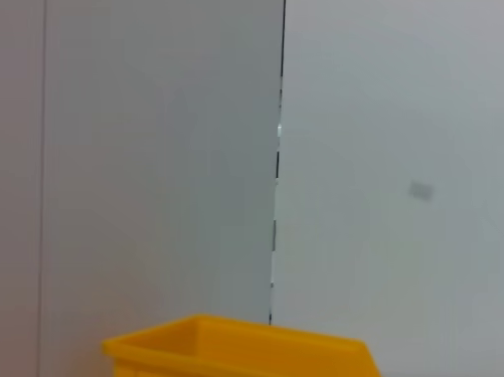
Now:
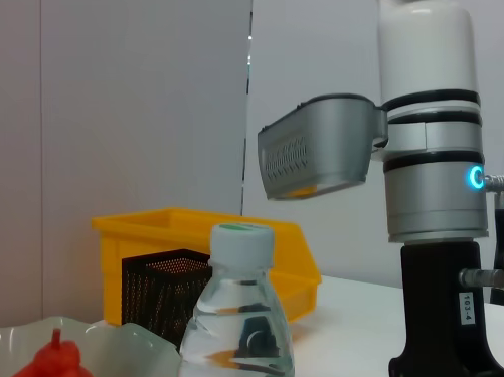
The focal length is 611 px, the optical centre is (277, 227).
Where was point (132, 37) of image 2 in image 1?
[154, 111]
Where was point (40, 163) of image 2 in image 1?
[39, 271]
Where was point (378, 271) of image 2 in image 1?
out of view
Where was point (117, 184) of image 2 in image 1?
[133, 288]
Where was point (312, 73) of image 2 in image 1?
[354, 148]
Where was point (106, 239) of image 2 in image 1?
[121, 369]
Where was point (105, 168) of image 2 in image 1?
[119, 270]
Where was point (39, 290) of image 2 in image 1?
out of view
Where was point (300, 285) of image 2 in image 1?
out of view
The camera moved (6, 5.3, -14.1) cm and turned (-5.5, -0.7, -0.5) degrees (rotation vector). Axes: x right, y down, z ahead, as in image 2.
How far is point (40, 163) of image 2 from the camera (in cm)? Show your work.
Match in image 1: (39, 271)
Lens distortion: small
With the camera's turn undone = (39, 271) rotated by (5.5, 0.7, 0.5) degrees = (48, 210)
Shift in y = 210 - 163 = 47 px
Pixels from centre = 210 - 227 = -17 px
Depth = (focal length * move down - pixels from centre * move ahead) / shift = (611 * 5.3 - (-17) * (-14.1)) / 47 = (3238.3 - 239.7) / 47 = 2998.6 / 47 = 63.8 cm
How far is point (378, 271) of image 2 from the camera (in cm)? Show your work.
Match in image 1: out of view, so can't triangulate
Depth by eye ~ 95.7 cm
